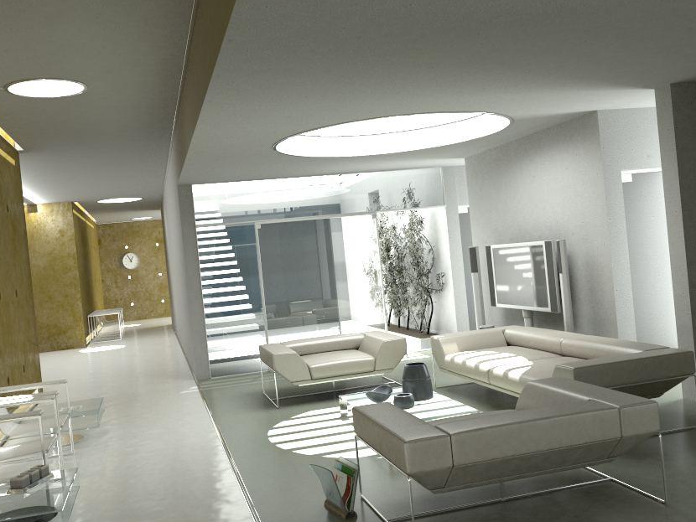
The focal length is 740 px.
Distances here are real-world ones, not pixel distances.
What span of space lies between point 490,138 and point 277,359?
354cm

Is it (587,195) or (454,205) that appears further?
(454,205)

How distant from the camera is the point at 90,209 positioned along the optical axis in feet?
61.7

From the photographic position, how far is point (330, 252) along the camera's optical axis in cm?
1067

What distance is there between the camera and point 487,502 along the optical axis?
14.4 feet

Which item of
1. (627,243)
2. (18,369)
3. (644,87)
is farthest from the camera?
(18,369)

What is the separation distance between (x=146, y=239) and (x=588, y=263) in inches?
758

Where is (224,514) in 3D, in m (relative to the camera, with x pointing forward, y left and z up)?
(4.60, 0.77, -1.57)

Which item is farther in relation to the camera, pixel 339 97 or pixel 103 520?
pixel 339 97

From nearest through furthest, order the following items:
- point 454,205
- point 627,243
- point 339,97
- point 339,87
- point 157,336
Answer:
point 339,87
point 339,97
point 627,243
point 454,205
point 157,336

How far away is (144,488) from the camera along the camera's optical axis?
209 inches

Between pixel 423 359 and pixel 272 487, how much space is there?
17.4ft

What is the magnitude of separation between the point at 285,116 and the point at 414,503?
3.19 meters

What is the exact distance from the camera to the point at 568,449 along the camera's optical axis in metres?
3.98

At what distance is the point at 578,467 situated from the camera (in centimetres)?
418

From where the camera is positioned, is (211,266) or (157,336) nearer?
(211,266)

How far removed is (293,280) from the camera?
34.5 feet

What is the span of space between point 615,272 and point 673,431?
2167 millimetres

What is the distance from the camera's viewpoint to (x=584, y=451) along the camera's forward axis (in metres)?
4.05

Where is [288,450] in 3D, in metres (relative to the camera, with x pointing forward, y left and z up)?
(6.00, 0.49, -1.53)

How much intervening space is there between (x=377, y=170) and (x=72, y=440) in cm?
595

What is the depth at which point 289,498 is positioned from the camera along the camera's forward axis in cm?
478

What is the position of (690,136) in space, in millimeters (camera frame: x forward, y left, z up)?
(6372, -2896, 1050)
